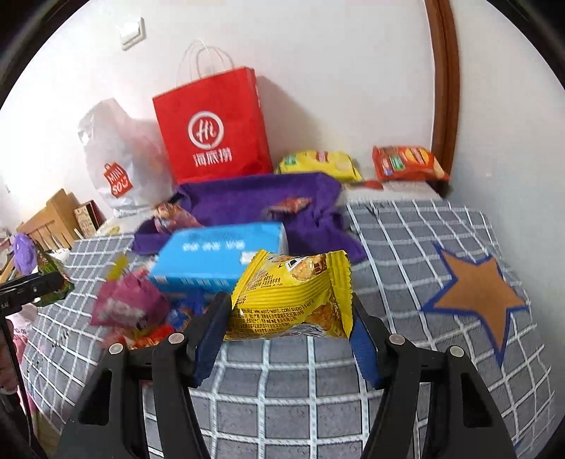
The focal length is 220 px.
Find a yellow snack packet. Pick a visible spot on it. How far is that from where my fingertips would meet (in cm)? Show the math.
Where the fingertips would meet: at (289, 300), depth ~ 12.9 cm
Yellow snack packet: at (293, 300), depth ~ 8.6 cm
Forward = object depth - fingertip depth = 8.6 - 12.9 = -4.3 cm
Right of the fingertips ~ 0.1 cm
Down from the fingertips ~ -1.2 cm
Total distance = sqrt(forward**2 + right**2 + down**2) = sqrt((-4.3)**2 + 0.1**2 + (-1.2)**2) = 4.5 cm
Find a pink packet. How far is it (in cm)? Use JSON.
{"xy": [127, 303], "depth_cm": 18.2}
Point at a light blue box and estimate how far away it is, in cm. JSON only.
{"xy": [219, 253], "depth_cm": 22.3}
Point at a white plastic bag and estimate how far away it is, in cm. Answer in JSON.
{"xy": [116, 155], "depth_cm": 36.6}
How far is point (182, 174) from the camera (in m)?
0.465
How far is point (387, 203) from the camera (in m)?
0.353
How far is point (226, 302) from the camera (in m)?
0.105
